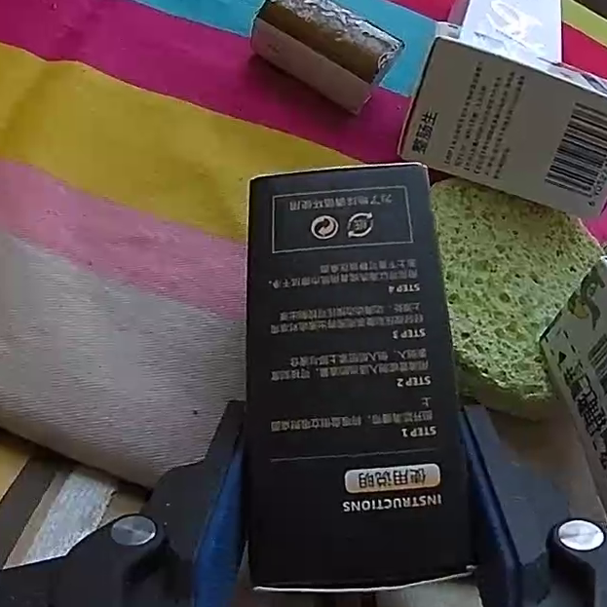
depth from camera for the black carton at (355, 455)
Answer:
97 mm
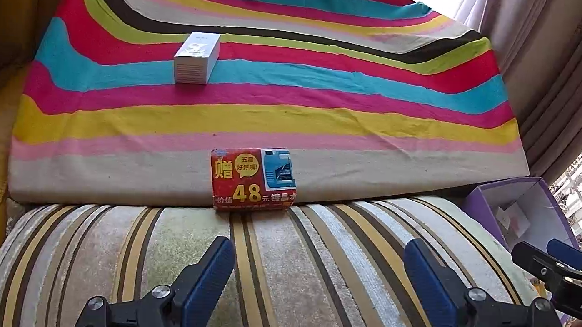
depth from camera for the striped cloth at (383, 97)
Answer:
362 mm
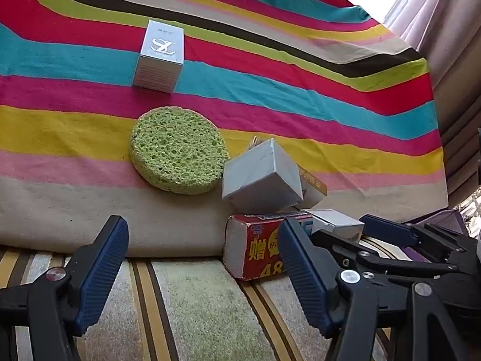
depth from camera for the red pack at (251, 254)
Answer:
155 mm
